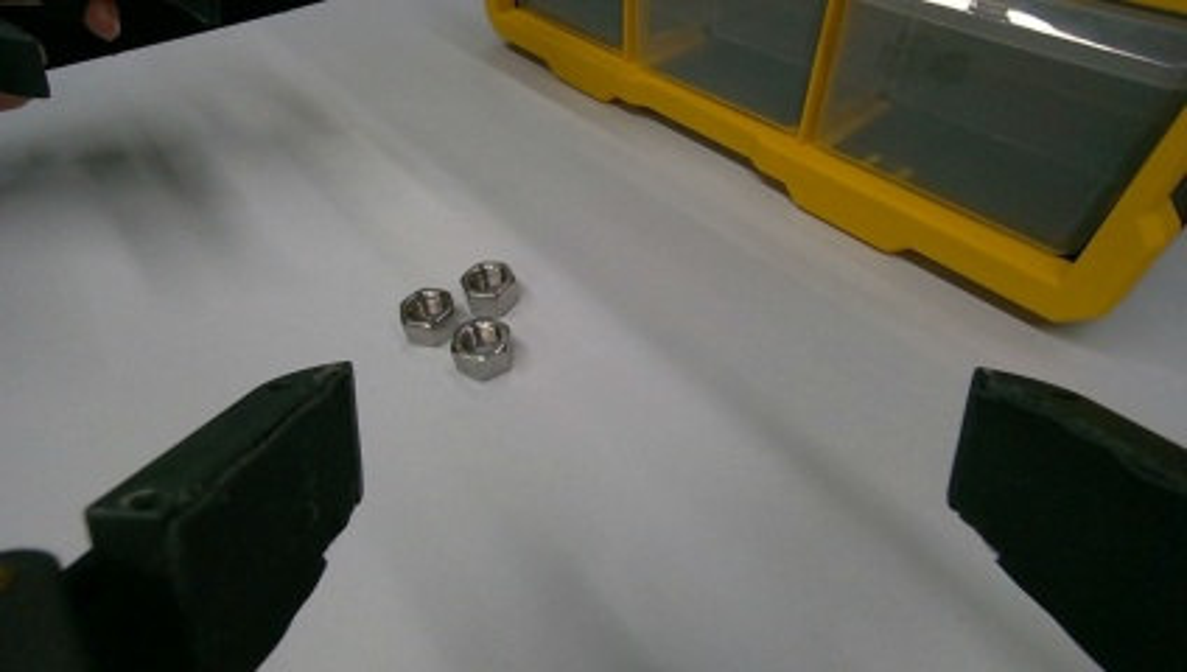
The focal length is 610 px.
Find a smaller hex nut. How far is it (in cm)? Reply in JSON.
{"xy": [426, 309], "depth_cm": 24.6}
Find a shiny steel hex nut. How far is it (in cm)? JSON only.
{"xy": [480, 345], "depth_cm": 23.7}
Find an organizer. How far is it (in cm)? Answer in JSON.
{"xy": [961, 124], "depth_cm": 22.9}
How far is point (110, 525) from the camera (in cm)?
5.4
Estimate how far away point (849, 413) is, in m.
0.210
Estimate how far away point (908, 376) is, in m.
0.219
